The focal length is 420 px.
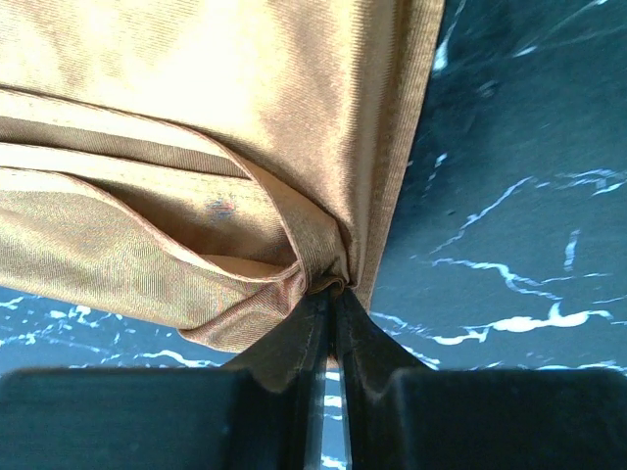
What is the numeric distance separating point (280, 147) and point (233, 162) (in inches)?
0.54

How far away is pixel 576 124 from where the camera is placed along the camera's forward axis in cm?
9.1

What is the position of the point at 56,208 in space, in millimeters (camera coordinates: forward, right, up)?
(149, -88, 9)

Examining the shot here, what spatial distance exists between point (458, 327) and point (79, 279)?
14.7 centimetres

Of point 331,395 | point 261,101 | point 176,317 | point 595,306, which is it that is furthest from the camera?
point 331,395

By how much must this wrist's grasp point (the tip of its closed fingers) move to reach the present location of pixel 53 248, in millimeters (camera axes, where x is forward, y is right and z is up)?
(17, -105, 14)

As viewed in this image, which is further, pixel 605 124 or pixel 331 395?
pixel 331 395

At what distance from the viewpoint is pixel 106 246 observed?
6.21 inches

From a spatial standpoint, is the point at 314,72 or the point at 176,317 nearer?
the point at 314,72

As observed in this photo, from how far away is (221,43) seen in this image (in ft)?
0.313

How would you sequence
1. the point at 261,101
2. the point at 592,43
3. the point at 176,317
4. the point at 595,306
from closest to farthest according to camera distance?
the point at 592,43 → the point at 261,101 → the point at 595,306 → the point at 176,317

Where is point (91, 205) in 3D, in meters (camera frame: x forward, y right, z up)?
(0.144, -0.073, 0.010)

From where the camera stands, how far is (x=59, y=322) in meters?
0.227

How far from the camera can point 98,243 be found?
6.21 inches

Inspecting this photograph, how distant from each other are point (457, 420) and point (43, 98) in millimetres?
130

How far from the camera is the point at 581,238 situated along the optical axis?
0.364 ft

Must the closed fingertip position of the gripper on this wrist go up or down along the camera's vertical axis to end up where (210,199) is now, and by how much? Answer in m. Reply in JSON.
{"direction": "up", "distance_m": 0.030}

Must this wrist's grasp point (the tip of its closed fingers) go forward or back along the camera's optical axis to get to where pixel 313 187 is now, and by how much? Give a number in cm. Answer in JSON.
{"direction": "back", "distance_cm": 3.4}

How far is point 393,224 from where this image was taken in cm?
12.4

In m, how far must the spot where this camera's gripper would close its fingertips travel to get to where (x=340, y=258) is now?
0.023

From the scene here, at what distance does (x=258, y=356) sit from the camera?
82 millimetres

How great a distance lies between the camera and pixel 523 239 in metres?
0.116

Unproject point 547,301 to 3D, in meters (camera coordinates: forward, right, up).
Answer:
(0.130, 0.075, -0.021)

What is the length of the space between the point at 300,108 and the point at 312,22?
0.064ft

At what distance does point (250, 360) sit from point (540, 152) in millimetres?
80

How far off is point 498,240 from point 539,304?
0.105ft
